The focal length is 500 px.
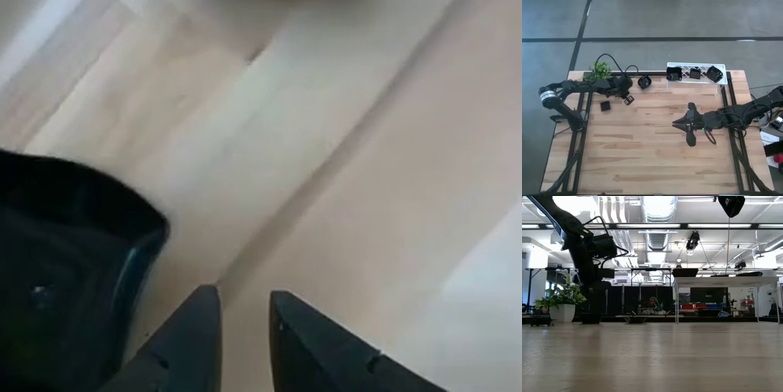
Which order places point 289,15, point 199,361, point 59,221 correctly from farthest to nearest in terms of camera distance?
point 289,15, point 59,221, point 199,361

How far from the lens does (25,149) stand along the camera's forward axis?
0.539 ft

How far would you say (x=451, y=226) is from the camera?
15.1 centimetres

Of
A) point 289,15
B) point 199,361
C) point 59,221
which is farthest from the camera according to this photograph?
point 289,15

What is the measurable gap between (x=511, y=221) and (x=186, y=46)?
0.11 metres

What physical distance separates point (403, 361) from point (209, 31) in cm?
11.7

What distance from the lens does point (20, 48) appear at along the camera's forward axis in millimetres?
170

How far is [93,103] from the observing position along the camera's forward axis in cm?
16.5

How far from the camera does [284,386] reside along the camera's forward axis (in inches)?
3.57

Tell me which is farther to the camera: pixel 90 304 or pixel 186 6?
pixel 186 6

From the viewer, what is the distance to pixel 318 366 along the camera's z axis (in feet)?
0.24

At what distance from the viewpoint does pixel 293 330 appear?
0.09m

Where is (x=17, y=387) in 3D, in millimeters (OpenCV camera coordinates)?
(-76, 60, 146)

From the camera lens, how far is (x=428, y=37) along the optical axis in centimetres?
15.9

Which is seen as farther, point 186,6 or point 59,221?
point 186,6

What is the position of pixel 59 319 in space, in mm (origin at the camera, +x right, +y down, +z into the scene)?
(-64, 39, 151)

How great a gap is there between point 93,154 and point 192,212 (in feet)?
0.13

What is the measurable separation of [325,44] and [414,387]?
119 mm

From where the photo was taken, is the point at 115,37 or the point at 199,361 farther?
the point at 115,37

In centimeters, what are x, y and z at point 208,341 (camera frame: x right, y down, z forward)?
(-0.8, 2.3, 7.8)

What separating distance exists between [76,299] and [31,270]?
1.7 cm

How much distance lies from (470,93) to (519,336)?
71 mm

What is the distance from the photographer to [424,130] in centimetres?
15.5
